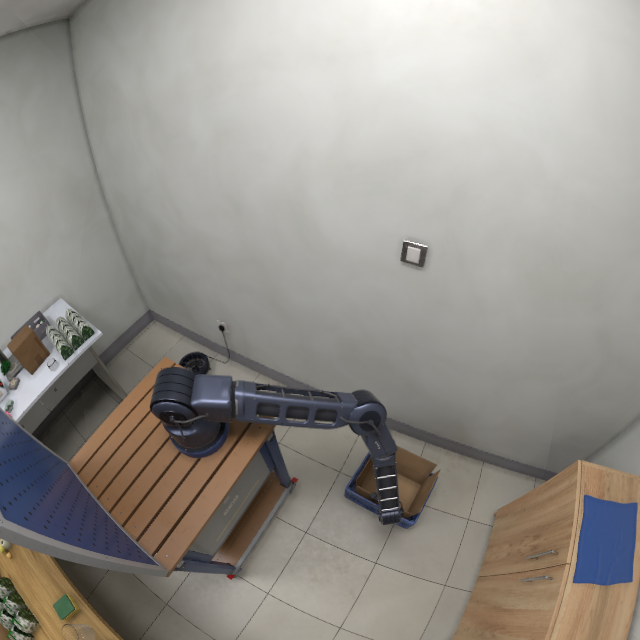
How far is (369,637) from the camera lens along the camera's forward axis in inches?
35.43

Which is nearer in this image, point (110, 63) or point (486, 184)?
point (486, 184)

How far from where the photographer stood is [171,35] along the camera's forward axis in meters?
0.768

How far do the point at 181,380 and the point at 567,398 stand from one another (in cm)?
147.2

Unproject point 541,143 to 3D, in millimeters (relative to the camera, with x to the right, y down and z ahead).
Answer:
(587, -468, 575)

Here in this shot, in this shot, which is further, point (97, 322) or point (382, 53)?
point (97, 322)

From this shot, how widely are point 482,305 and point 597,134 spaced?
2.285 ft

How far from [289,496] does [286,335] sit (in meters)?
0.898

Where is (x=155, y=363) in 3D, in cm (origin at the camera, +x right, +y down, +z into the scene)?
(-129.4, 34.2, 217.6)

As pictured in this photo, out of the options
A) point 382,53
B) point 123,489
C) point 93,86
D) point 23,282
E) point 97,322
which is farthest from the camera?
point 97,322

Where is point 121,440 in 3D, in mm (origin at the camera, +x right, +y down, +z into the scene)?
(-690, 419, 863)

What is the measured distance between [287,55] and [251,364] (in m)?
1.822

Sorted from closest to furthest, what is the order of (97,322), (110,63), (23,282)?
1. (110,63)
2. (23,282)
3. (97,322)

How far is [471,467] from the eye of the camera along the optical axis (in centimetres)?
154.9

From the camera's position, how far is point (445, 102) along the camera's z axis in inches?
25.20

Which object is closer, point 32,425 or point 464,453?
point 32,425

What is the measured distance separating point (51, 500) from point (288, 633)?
1.305 m

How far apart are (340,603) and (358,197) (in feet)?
5.869

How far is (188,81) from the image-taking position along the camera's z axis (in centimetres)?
90.5

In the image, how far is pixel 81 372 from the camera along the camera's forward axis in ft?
4.274

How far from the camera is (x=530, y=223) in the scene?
731 mm

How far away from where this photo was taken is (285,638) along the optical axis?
0.904 m

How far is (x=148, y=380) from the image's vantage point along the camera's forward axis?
3.462 ft
